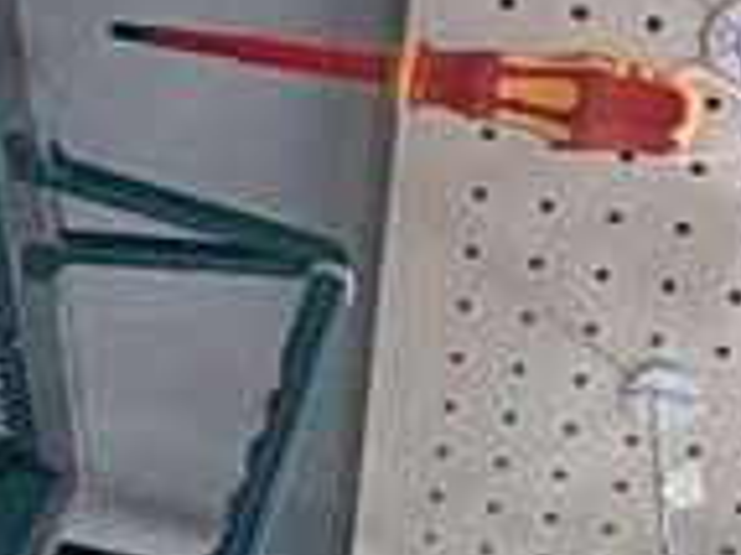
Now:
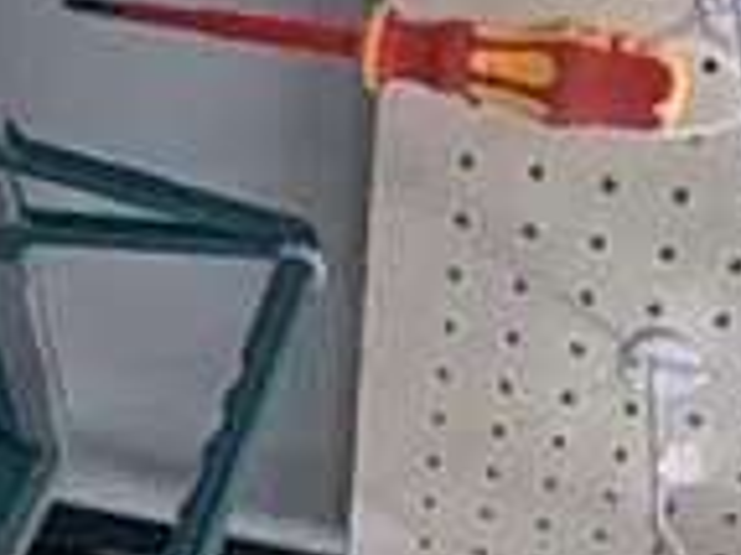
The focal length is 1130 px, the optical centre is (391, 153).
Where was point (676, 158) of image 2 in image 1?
[679, 191]
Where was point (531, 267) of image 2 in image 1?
[537, 298]
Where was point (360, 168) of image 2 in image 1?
[371, 204]
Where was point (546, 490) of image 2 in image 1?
[546, 524]
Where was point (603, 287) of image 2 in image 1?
[606, 319]
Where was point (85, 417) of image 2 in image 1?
[86, 456]
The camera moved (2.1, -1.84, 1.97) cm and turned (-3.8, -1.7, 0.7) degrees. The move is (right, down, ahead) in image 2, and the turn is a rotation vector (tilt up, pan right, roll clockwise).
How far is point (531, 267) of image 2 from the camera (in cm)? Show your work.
Match in image 1: (537, 298)
Lens distortion: small
Without the rotation = (537, 298) rotated by (3.8, 1.7, -0.7) degrees = (572, 221)
Parallax in y = 221 − 267 = -46 px
Pixels from centre = 221 − 153 = 68 px
Depth = (focal length × move down − pixels from centre × move ahead) / parallax = (1130 × (-1.84) − 68 × 1.97) / (-46) = (-2079.2 − 133.96) / (-46) = -2213.16 / (-46) = 48.1 cm
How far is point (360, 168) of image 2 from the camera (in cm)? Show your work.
Match in image 1: (371, 204)
Lens distortion: small
Without the rotation = (371, 204) rotated by (3.8, 1.7, -0.7) degrees = (405, 129)
Parallax in x = 405 − 360 = 45 px
Pixels from centre = 405 − 391 = 14 px
Depth = (focal length × move right − pixels from centre × move ahead) / parallax = (1130 × 2.1 − 14 × 1.97) / 45 = (2373 − 27.58) / 45 = 2345.42 / 45 = 52.1 cm
